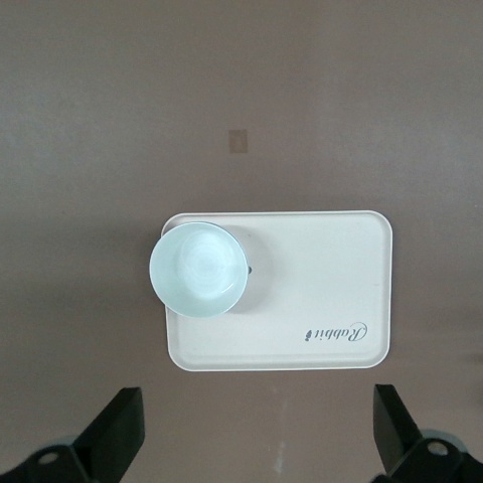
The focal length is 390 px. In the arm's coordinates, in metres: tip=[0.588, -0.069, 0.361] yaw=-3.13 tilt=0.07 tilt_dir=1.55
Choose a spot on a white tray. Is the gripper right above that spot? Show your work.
White tray: pixel (312, 311)
Spot straight below the gripper: (278, 248)
Offset right in the image ~ 0.046 m
Offset up in the image ~ -0.090 m
Image right, in the arm's axes = (cos(yaw), sin(yaw)) = (cos(-3.13), sin(-3.13)) = (-1.000, -0.012)
Image up, in the arm's axes = (-sin(yaw), cos(yaw)) = (0.012, -1.000)
Move = offset right * image right + offset up * image up = 0.046 * (-1.000, -0.012) + (-0.090) * (0.012, -1.000) = (-0.047, 0.089) m
Target = tip + move = (0.588, -0.069) + (-0.047, 0.089) = (0.541, 0.020) m
Distance to move = sqrt((-0.047)**2 + 0.089**2) = 0.101 m
Lined up (within 0.02 m)? 0.101 >= 0.02, so no
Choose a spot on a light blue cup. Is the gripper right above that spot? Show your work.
Light blue cup: pixel (199, 269)
Spot straight below the gripper: (278, 248)
Offset right in the image ~ -0.103 m
Offset up in the image ~ -0.024 m
Image right, in the arm's axes = (cos(yaw), sin(yaw)) = (cos(-3.13), sin(-3.13)) = (-1.000, -0.012)
Image up, in the arm's axes = (-sin(yaw), cos(yaw)) = (0.012, -1.000)
Move = offset right * image right + offset up * image up = -0.103 * (-1.000, -0.012) + (-0.024) * (0.012, -1.000) = (0.103, 0.025) m
Target = tip + move = (0.588, -0.069) + (0.103, 0.025) = (0.691, -0.044) m
Distance to move = sqrt(0.103**2 + 0.025**2) = 0.106 m
Lined up (within 0.02 m)? 0.106 >= 0.02, so no
